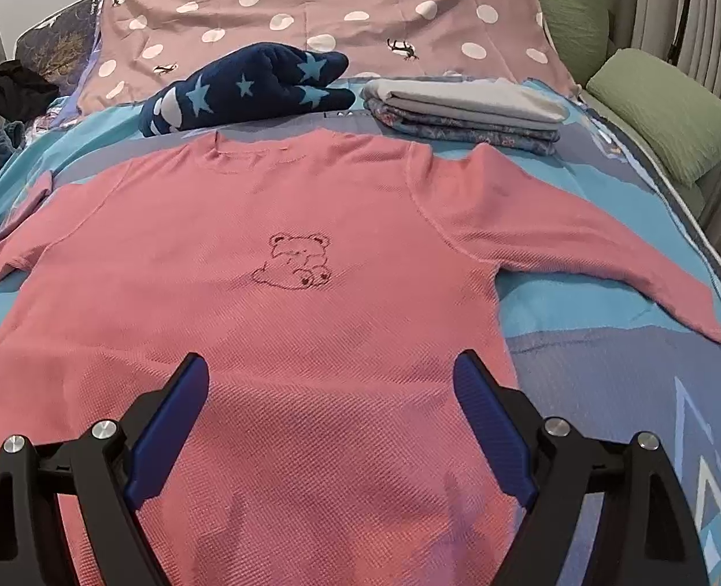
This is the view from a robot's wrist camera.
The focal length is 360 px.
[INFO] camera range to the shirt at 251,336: 19.6 centimeters.
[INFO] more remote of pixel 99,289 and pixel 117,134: Pixel 117,134.
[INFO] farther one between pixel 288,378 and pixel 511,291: Pixel 511,291.
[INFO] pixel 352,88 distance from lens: 54.2 centimeters.
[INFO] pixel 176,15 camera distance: 72.4 centimeters.
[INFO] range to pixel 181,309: 20.7 centimeters.
